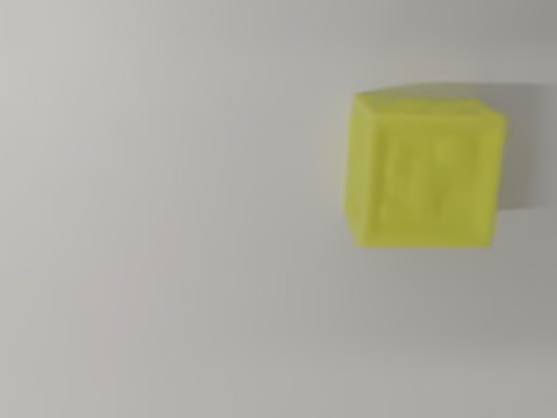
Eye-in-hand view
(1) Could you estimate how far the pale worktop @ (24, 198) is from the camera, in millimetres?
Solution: Roughly 420 millimetres.
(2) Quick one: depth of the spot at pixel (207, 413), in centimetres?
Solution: I'd say 44.7 centimetres.
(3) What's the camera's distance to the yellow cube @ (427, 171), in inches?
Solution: I'd say 14.7 inches.
